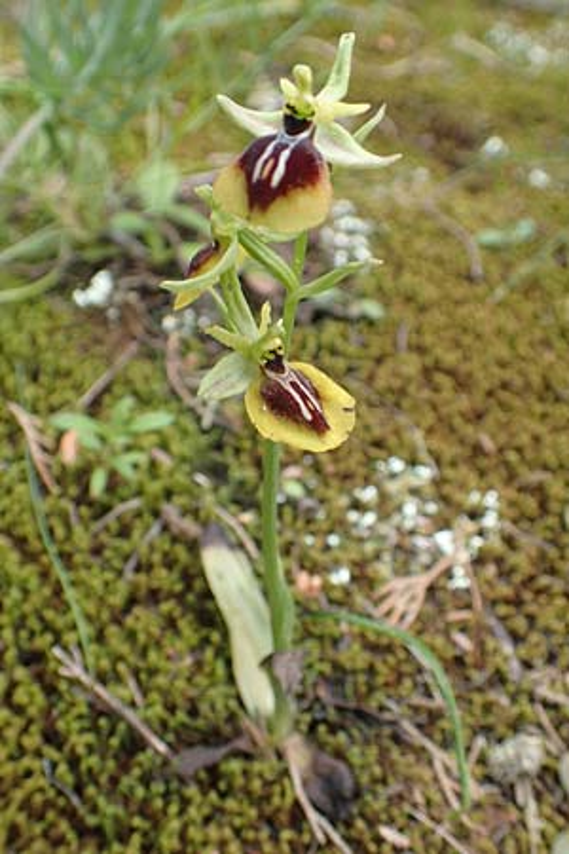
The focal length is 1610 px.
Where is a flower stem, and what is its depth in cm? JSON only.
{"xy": [270, 534], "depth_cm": 32.0}
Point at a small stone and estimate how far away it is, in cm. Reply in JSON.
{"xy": [516, 758], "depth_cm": 35.3}
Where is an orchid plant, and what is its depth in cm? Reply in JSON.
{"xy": [266, 340], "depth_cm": 29.9}
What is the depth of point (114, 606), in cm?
36.7
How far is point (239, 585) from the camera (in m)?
0.363
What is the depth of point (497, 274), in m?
0.466
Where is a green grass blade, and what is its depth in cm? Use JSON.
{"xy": [57, 562], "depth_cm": 36.8}
